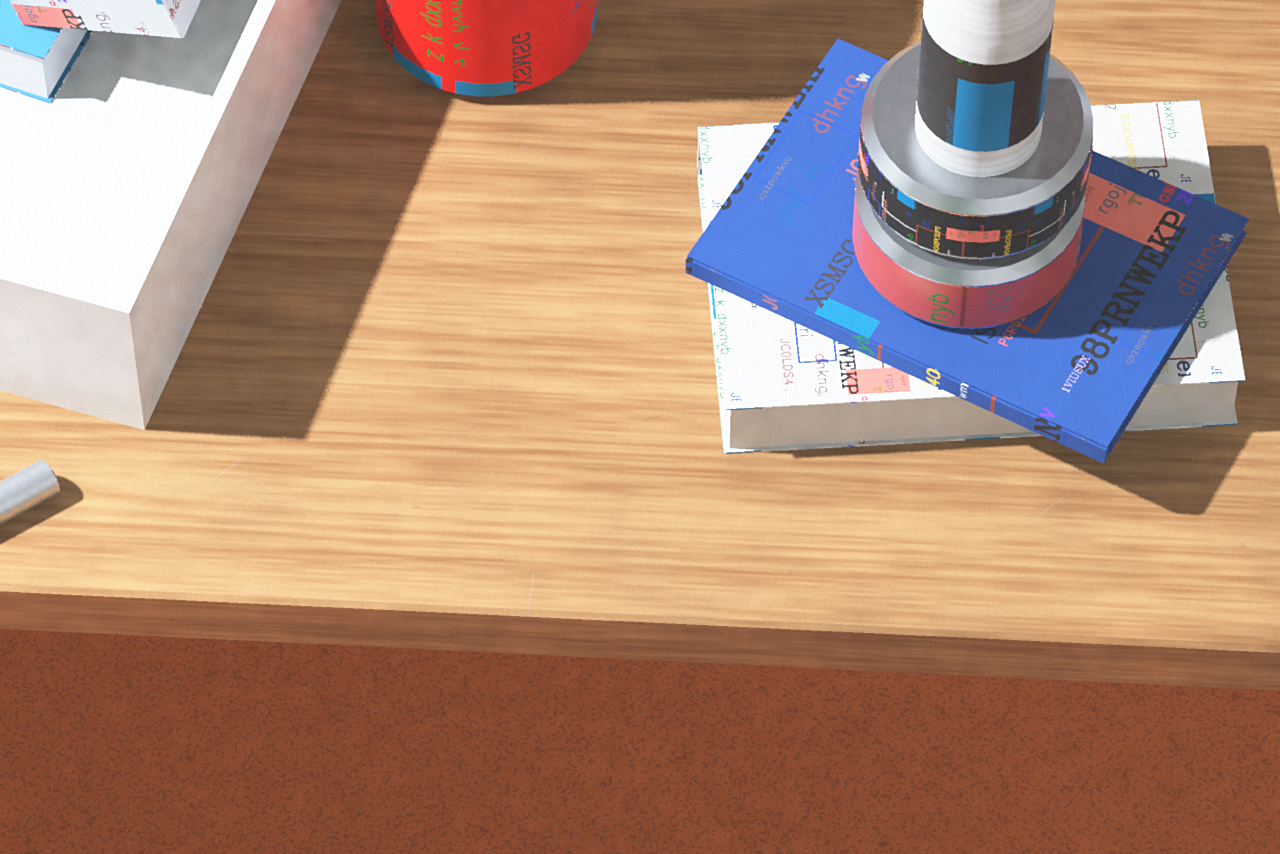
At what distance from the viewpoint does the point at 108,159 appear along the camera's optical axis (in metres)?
2.04

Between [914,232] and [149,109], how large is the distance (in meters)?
0.33

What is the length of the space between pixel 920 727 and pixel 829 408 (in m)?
0.70

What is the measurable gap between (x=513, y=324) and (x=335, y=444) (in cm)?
8.6

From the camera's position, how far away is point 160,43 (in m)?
2.07

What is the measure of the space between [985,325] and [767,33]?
0.20 meters

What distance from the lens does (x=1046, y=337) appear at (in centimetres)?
194.8

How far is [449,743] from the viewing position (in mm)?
2620

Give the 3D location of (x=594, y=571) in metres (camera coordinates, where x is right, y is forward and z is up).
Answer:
(-0.017, 1.936, -0.053)

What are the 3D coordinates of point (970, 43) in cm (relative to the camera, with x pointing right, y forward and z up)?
(11.6, 184.1, 13.4)

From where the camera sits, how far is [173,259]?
6.393 ft

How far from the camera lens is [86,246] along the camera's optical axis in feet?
6.61

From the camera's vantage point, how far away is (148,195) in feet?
6.66

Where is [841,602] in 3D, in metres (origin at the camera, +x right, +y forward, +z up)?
(0.074, 1.929, -0.064)

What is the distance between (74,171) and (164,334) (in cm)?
10.5

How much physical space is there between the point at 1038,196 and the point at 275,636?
12.80 inches

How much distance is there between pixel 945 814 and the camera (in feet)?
8.52

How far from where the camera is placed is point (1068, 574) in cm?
193.6
